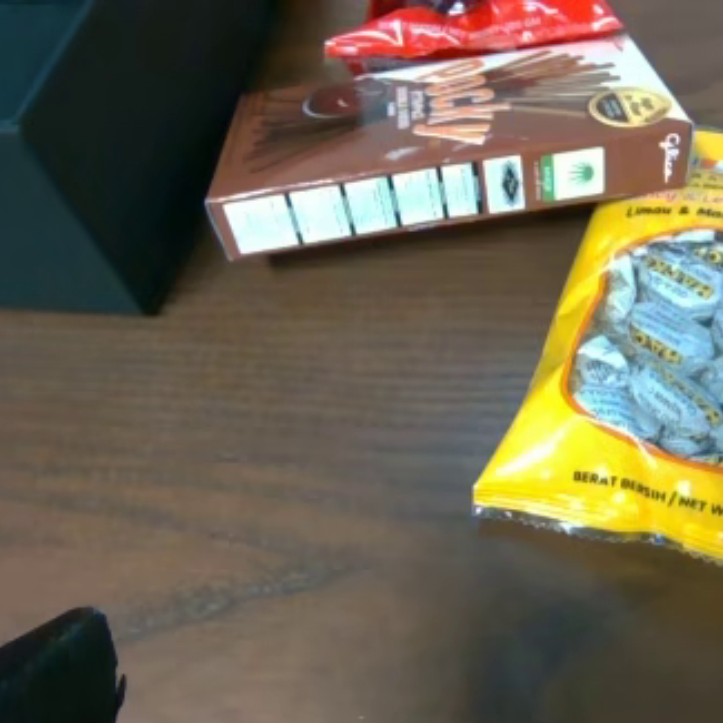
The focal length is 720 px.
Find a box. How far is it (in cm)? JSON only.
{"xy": [468, 141], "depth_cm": 21.8}
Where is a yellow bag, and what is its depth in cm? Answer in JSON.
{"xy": [706, 434], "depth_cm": 17.9}
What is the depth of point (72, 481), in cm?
21.2
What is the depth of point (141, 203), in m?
0.229
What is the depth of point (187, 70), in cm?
25.2
